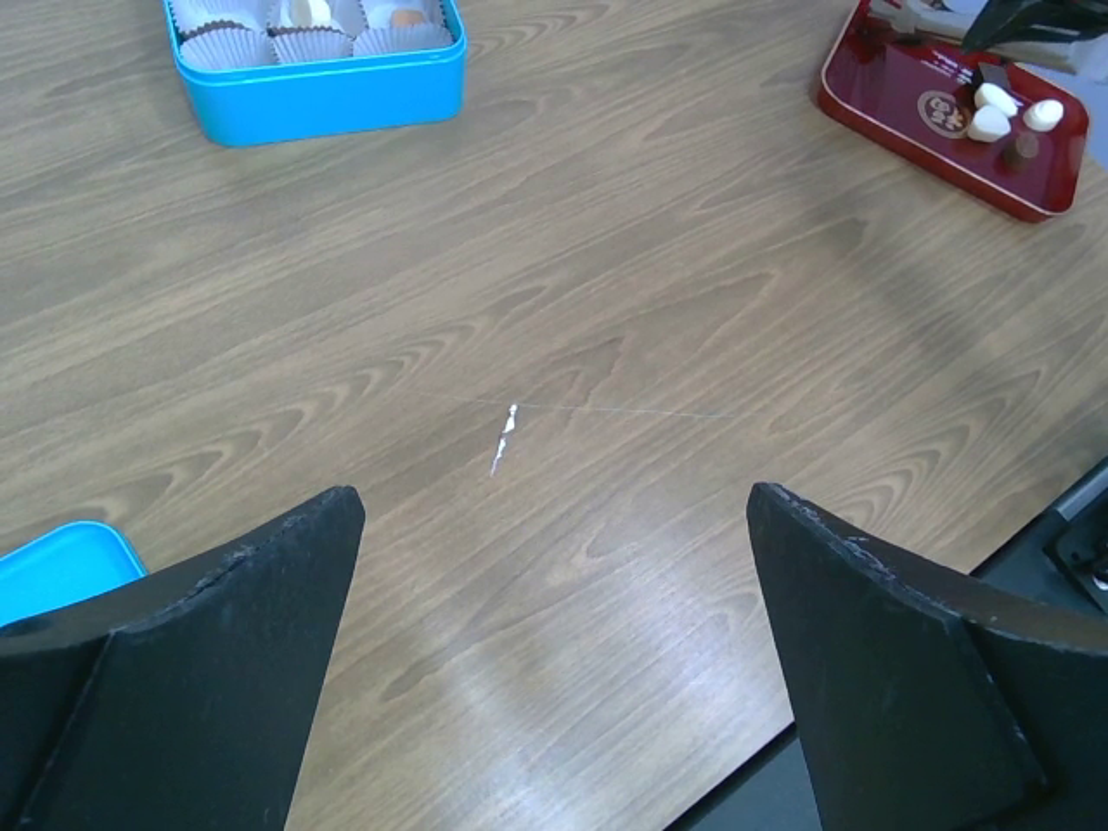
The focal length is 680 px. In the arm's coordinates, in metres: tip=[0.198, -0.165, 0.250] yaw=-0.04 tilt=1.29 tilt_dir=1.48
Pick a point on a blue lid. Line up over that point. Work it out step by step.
Blue lid: pixel (78, 561)
Going straight down, the gripper lands at: (481, 625)
Offset right in the image: about -0.210 m
Offset up in the image: about 0.028 m
Image right, in the arm's axes = (cos(yaw), sin(yaw)) = (cos(-0.04), sin(-0.04)) = (0.999, -0.040)
Image up, in the arm's axes = (-sin(yaw), cos(yaw)) = (0.040, 0.999)
Move = offset right * image right + offset up * image up = -0.210 * (0.999, -0.040) + 0.028 * (0.040, 0.999) = (-0.209, 0.036) m
Goal = tip + move = (0.198, -0.165) + (-0.209, 0.036) = (-0.011, -0.129) m
Length of the move = sqrt((-0.209)^2 + 0.036^2) = 0.212 m
Lined up before moving (within 0.02 m)? 0.212 >= 0.02, so no
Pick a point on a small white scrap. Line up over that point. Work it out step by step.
Small white scrap: pixel (509, 425)
Going straight down, the gripper lands at: (481, 625)
Offset right in the image: about 0.012 m
Offset up in the image: about 0.121 m
Image right, in the arm's axes = (cos(yaw), sin(yaw)) = (cos(-0.04), sin(-0.04)) = (0.999, -0.040)
Image up, in the arm's axes = (-sin(yaw), cos(yaw)) = (0.040, 0.999)
Move = offset right * image right + offset up * image up = 0.012 * (0.999, -0.040) + 0.121 * (0.040, 0.999) = (0.017, 0.120) m
Goal = tip + move = (0.198, -0.165) + (0.017, 0.120) = (0.215, -0.045) m
Length of the move = sqrt(0.017^2 + 0.120^2) = 0.121 m
Lined up before moving (within 0.02 m)? 0.121 >= 0.02, so no
